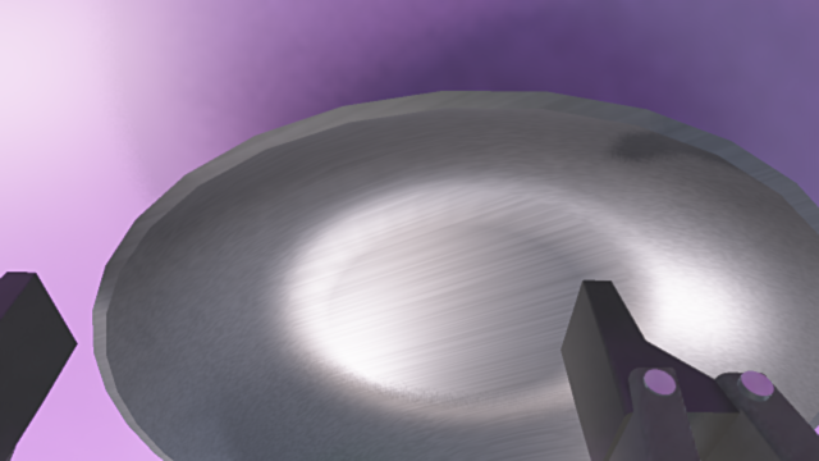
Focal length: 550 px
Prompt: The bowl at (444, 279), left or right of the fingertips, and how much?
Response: 1.1 inches right.

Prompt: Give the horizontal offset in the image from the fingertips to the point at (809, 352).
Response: 4.6 inches right.

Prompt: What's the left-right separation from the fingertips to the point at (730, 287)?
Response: 3.9 inches right.

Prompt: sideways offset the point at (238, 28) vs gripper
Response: 0.7 inches left.

